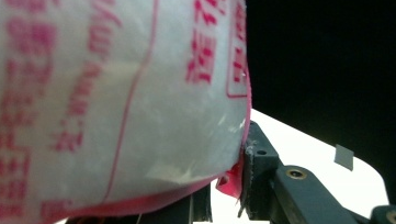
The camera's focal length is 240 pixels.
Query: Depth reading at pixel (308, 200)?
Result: 0.061 meters
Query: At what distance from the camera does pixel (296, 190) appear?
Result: 0.065 meters
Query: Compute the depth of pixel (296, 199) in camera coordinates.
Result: 0.061 meters
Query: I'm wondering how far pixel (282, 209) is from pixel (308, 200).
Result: 0.013 meters
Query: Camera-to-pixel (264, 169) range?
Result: 0.077 meters
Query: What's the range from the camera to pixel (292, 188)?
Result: 0.065 meters
